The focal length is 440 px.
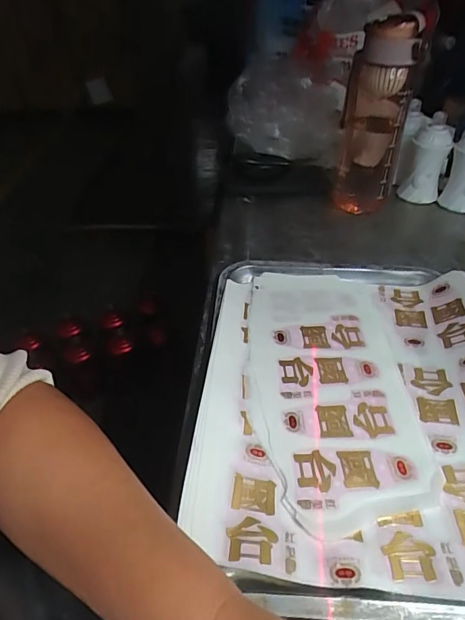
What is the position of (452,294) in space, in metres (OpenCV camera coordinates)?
(0.231, -0.017, 0.459)

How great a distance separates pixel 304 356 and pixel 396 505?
0.486ft

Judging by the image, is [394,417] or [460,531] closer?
[460,531]

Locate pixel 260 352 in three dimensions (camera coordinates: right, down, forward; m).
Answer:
(0.027, 0.040, 0.419)

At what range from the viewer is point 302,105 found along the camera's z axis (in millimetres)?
718

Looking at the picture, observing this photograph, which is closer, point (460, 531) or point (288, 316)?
point (460, 531)

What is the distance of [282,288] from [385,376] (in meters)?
0.145

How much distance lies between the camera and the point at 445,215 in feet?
2.072

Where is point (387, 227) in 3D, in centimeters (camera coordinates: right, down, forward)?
(21.5, -11.5, 60.7)

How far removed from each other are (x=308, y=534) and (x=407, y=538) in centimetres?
6.7

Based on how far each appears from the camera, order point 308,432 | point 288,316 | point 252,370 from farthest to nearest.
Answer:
point 288,316, point 252,370, point 308,432

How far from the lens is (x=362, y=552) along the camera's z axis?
0.946ft

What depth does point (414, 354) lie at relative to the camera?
0.418 metres

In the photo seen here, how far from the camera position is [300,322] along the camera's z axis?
17.50 inches

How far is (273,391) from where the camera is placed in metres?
0.383

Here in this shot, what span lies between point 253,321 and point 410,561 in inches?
9.58

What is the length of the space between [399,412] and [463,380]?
7.1 centimetres

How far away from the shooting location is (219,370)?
38.5cm

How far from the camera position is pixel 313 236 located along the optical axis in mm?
599

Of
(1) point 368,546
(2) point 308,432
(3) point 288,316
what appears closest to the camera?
(1) point 368,546

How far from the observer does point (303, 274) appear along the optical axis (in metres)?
0.496

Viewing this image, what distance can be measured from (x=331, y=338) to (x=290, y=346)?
0.043 m

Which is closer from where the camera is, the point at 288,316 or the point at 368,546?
the point at 368,546
